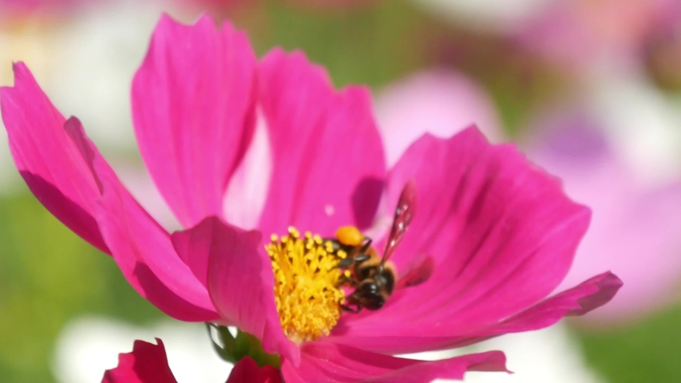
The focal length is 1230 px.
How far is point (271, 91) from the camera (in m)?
0.151
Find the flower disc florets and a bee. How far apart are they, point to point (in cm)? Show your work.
Flower disc florets: pixel (306, 284), depth ~ 13.9 cm
Bee: pixel (369, 261), depth ~ 14.0 cm
Gap in the image plane ~ 0.8 cm
Depth gap = 14.0 - 13.9 = 0.1 cm
Total distance = sqrt(gap in the image plane**2 + depth gap**2) = sqrt(0.8**2 + 0.1**2) = 0.8 cm
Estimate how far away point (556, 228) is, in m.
0.133
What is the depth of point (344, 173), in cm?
15.2
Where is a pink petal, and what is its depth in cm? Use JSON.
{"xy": [473, 241], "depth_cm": 14.2}
